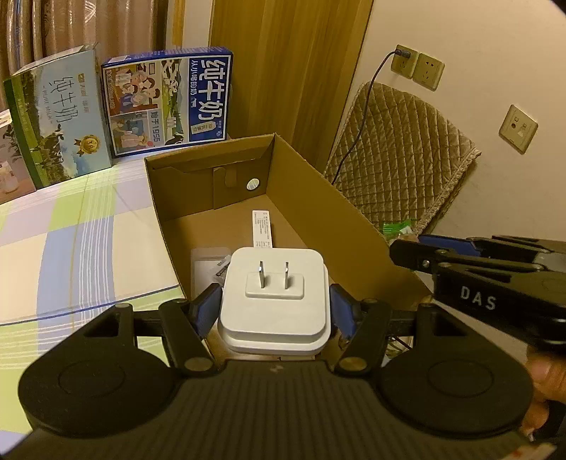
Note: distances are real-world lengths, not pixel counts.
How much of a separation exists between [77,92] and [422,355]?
1.869ft

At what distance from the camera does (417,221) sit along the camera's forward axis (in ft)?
2.087

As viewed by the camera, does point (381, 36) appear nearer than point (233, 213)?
No

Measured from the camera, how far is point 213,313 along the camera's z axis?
0.395 feet

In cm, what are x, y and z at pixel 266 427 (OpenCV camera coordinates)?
(-0.2, 4.0, 4.1)

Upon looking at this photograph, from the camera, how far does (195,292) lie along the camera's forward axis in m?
0.334

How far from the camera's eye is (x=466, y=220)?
58.5cm

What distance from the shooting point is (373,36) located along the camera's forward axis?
0.648 metres

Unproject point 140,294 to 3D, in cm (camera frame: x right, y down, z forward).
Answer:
(-18.8, 9.6, 32.2)

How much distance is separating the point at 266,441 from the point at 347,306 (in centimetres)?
7.9

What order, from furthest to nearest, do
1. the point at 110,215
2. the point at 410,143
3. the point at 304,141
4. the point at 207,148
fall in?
the point at 304,141 → the point at 410,143 → the point at 110,215 → the point at 207,148

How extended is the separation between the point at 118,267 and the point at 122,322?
0.325 meters

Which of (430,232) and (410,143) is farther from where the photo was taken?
(430,232)

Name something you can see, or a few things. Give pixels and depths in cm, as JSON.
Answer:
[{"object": "open cardboard box", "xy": [318, 211], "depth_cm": 37.3}, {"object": "white plug adapter", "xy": [273, 297], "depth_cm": 12.9}, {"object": "long white strip box", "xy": [262, 230], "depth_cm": 38.3}, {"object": "checked tablecloth", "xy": [70, 230], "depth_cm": 36.4}]

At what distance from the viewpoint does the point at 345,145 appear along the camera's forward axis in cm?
81.5

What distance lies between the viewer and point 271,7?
0.497 meters

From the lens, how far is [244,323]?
11.8cm

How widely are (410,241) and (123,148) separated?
1.928ft
